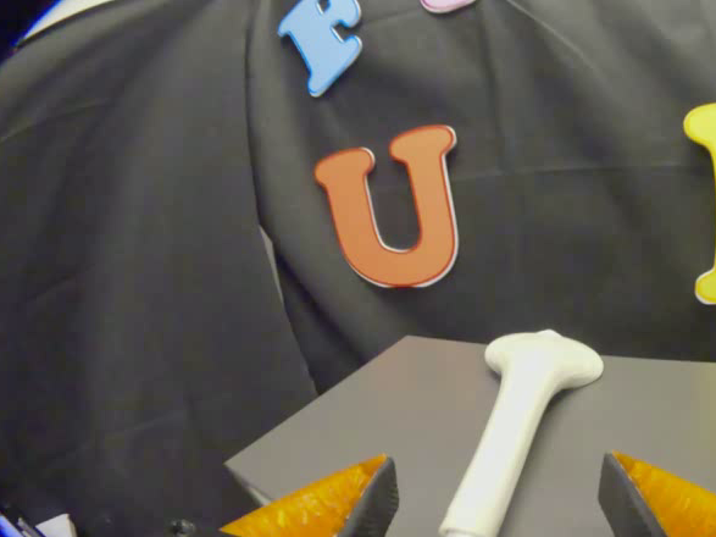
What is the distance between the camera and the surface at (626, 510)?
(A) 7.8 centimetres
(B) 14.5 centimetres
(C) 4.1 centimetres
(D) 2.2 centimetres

(A)

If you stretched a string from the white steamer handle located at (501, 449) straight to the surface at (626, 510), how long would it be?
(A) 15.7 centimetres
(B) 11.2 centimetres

(B)

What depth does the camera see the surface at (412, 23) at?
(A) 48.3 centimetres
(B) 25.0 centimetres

(A)

